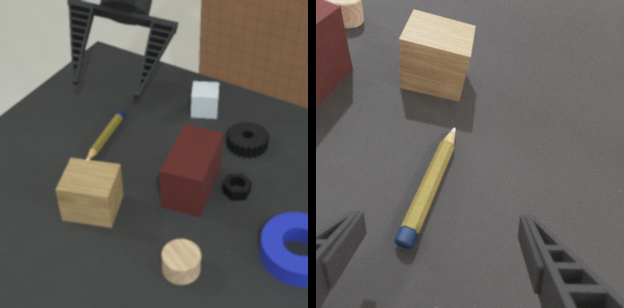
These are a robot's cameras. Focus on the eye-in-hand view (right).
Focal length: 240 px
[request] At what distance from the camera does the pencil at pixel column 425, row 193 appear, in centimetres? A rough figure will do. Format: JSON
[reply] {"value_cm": 14}
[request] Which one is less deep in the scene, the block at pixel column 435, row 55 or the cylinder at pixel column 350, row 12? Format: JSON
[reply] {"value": "block"}
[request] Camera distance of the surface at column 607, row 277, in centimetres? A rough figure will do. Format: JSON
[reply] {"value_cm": 15}
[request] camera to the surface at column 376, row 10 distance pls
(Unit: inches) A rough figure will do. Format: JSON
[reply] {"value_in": 10}
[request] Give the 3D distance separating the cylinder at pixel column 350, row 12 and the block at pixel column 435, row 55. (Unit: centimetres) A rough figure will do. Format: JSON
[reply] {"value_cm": 11}
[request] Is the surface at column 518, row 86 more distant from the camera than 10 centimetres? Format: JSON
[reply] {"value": true}
